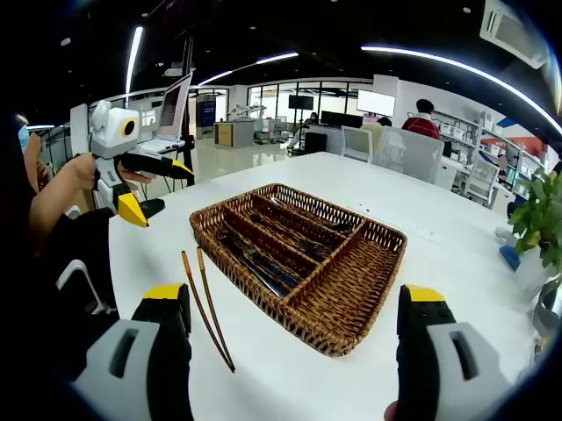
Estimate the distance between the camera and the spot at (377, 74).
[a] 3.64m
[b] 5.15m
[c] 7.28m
[a]

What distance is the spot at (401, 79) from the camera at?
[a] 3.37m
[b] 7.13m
[a]

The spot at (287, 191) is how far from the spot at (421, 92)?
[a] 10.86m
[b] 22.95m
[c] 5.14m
[c]

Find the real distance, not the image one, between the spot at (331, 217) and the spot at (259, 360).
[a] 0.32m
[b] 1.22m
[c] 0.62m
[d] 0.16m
[a]

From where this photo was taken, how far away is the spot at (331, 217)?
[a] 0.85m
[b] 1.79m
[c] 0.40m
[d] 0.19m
[c]

